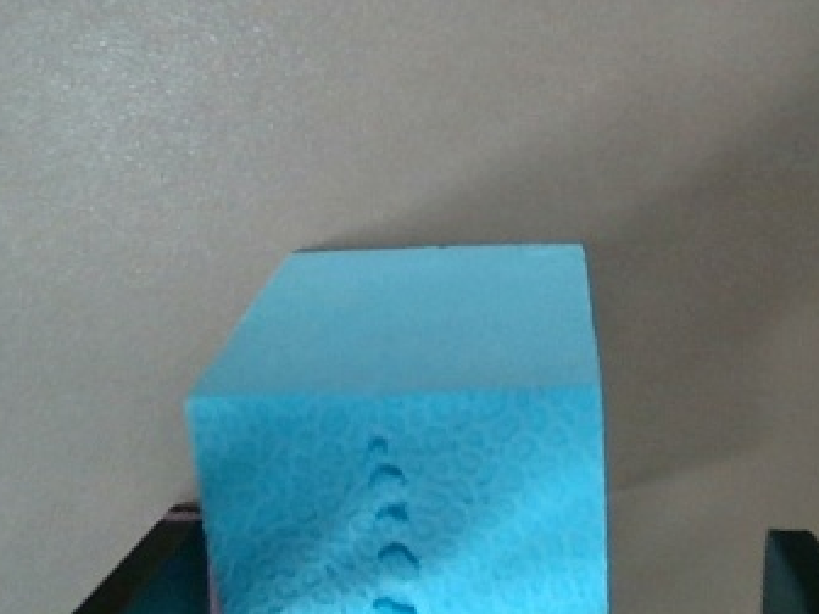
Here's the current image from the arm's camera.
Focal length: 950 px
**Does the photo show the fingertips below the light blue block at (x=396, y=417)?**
yes

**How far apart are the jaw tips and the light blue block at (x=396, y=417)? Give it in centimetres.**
4.9

